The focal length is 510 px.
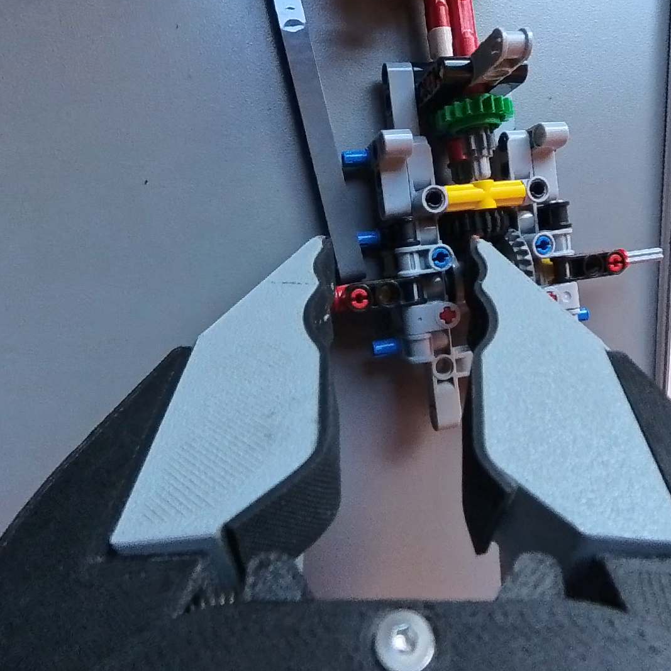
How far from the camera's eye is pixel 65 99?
0.138 metres

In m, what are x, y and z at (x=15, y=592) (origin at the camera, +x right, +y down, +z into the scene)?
(-0.035, 0.028, 0.065)

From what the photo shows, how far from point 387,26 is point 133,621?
160 mm

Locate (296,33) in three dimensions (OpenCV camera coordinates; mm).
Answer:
(-10, -88, 142)

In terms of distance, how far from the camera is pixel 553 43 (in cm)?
16.1

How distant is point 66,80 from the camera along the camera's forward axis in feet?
0.451

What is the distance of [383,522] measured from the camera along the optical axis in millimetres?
165

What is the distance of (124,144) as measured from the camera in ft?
0.464

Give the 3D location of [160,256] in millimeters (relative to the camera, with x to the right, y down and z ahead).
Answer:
(-46, -23, 146)

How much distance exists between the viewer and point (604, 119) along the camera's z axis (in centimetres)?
16.7

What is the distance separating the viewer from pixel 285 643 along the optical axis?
5.3 centimetres

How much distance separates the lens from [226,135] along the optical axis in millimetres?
146

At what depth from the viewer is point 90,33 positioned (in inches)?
5.39
